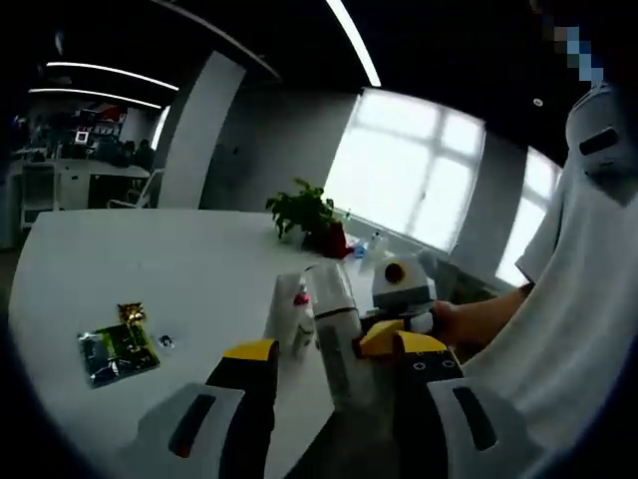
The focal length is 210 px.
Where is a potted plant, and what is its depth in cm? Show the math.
Location: (304, 210)
Endpoints: (278, 236), (333, 211)
Size in pixels = sqrt((333 - 278)^2 + (236 - 211)^2) = 60 px
Actual size: about 33.4 cm
Depth = focal length * actual size / size in pixels = 210 * 33.4 / 60 = 116.9 cm
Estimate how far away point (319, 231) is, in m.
1.117
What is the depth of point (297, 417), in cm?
25.2
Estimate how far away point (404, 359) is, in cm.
7.6
